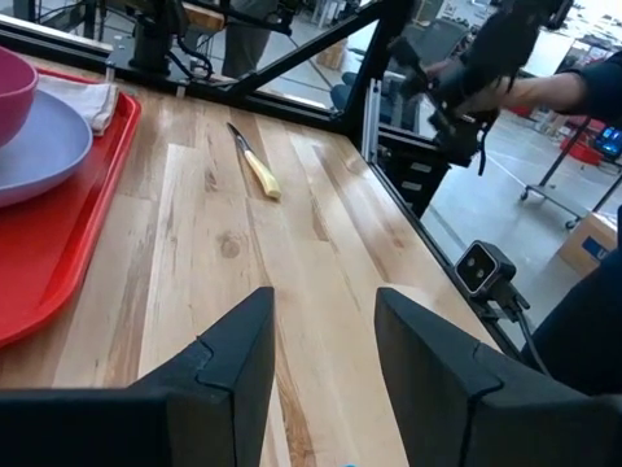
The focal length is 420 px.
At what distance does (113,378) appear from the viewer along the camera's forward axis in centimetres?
23.9

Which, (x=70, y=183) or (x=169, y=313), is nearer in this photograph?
(x=169, y=313)

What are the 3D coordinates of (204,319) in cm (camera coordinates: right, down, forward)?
(-7.8, 6.2, 30.0)

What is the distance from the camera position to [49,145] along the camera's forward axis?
1.236 ft

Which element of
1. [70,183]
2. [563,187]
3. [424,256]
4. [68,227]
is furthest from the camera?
[563,187]

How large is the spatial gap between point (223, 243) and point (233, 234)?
0.021 m

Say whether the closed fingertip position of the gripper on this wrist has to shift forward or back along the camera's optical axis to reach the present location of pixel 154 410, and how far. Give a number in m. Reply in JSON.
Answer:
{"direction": "back", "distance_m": 0.076}

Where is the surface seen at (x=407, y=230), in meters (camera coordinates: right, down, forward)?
(0.122, -0.004, 0.542)

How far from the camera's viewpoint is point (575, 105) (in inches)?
21.93

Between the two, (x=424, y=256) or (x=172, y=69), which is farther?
(x=172, y=69)

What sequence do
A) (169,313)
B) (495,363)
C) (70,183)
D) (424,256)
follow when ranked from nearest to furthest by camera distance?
1. (495,363)
2. (169,313)
3. (70,183)
4. (424,256)

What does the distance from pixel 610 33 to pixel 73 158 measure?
494.1 centimetres

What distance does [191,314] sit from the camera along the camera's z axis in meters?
0.300

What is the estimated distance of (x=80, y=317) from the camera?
26.4 cm

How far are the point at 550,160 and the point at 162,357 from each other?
5.422 meters

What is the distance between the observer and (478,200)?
137.57 inches

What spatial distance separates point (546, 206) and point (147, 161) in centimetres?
426.4

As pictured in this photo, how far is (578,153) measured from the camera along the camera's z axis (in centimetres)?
476.8

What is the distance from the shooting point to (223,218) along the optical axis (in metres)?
0.418

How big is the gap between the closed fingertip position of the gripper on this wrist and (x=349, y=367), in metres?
0.218

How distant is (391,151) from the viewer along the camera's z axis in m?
0.817

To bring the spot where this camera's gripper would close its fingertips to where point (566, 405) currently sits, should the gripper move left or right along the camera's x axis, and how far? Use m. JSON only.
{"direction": "right", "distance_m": 0.021}

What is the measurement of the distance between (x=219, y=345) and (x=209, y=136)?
542mm

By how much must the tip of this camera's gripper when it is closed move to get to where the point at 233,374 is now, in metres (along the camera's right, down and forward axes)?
(-0.017, 0.001, -0.047)

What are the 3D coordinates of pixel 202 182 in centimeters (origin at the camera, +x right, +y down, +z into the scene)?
(-12.1, -5.7, 46.5)

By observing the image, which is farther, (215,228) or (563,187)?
(563,187)

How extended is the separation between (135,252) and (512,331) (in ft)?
1.208
